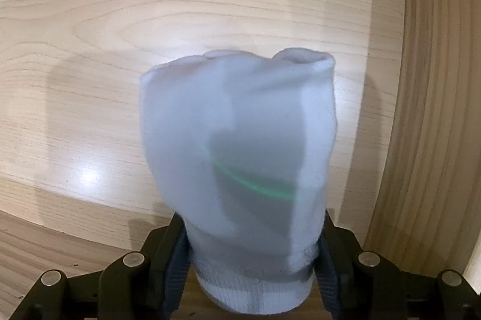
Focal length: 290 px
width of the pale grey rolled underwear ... 5.4 cm
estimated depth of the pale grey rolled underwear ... 7.8 cm
